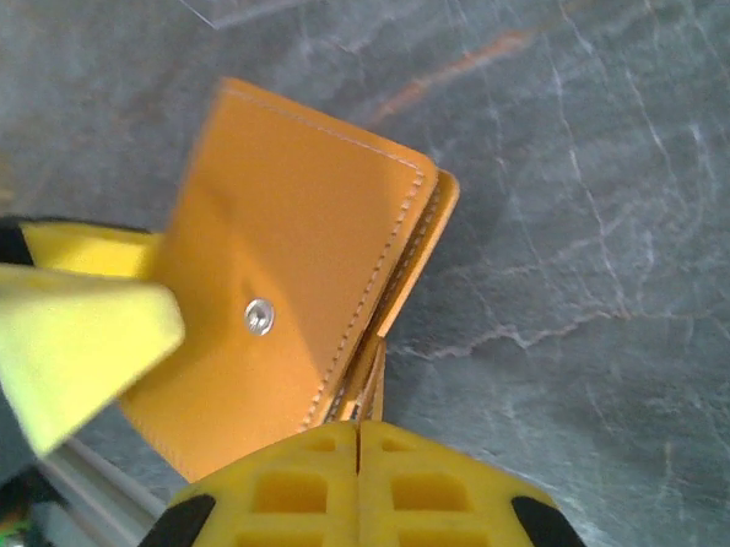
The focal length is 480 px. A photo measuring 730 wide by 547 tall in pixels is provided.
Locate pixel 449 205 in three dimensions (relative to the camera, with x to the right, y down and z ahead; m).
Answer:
(0.019, -0.015, 0.108)

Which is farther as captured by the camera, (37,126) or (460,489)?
(37,126)

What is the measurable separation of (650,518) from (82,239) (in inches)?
6.91

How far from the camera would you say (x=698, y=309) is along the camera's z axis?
0.354 feet

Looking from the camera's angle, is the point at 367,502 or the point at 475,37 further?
the point at 475,37

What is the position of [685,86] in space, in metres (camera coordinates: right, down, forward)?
(0.076, -0.044, 0.112)

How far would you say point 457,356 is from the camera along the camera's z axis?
0.142m

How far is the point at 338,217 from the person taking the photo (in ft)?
0.362

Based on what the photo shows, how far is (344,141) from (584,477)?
0.101 metres

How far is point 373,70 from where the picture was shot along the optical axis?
0.548ft

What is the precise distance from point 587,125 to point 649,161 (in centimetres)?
1.8

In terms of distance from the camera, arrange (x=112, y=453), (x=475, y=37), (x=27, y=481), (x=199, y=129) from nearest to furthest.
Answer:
(x=475, y=37) → (x=199, y=129) → (x=112, y=453) → (x=27, y=481)

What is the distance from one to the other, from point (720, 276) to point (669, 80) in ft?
0.159

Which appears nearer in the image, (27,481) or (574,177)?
(574,177)

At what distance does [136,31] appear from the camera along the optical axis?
27.0 cm

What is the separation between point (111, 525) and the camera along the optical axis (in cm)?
24.7

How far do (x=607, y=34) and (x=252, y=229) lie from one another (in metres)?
0.105

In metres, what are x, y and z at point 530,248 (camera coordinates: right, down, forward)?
(0.045, -0.007, 0.131)

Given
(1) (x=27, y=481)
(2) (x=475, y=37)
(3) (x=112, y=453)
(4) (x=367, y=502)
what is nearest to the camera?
(4) (x=367, y=502)

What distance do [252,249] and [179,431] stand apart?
0.177 feet

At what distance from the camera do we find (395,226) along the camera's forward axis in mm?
104

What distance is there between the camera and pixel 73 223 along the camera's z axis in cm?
16.6

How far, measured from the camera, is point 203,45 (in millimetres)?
230
